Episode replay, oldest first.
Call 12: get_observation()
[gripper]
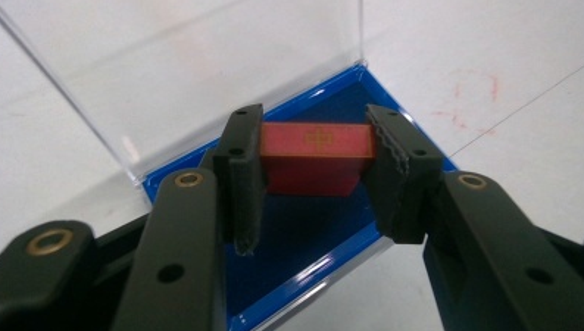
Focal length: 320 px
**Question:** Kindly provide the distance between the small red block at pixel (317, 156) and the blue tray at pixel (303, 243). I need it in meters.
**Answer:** 0.057

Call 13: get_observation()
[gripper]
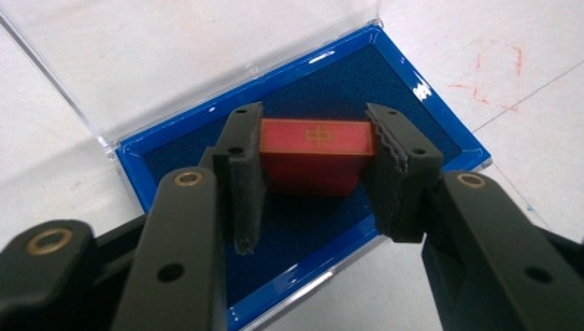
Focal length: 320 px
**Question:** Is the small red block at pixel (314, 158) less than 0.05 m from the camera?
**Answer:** no

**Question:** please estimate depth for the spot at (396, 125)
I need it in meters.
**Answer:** 0.095

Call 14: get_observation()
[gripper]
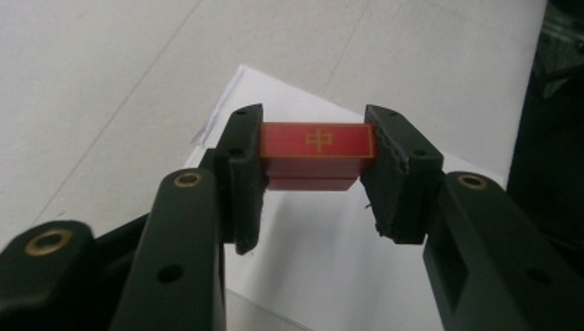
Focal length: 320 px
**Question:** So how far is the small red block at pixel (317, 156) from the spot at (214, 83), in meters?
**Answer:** 0.101

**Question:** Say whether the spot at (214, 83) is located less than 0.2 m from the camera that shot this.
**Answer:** yes

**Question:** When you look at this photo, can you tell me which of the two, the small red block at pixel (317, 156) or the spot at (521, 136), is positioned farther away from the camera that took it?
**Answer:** spot at (521, 136)

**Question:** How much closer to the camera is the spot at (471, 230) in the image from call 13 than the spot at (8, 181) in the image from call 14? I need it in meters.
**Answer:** 0.089

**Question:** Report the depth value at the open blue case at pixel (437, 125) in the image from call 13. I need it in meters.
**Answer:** 0.140

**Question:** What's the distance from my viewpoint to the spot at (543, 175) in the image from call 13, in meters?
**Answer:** 0.152

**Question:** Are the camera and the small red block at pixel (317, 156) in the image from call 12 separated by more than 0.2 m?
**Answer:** no

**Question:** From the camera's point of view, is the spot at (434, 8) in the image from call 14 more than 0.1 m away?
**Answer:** yes

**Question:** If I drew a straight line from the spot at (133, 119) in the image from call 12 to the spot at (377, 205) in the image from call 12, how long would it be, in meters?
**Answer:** 0.149

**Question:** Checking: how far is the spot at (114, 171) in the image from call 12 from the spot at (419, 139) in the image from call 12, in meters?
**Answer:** 0.153

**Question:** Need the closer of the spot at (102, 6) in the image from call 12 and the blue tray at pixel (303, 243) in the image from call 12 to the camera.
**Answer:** blue tray at pixel (303, 243) in the image from call 12

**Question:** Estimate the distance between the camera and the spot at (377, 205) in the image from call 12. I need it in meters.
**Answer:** 0.098

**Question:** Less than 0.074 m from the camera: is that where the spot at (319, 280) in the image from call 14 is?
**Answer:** no

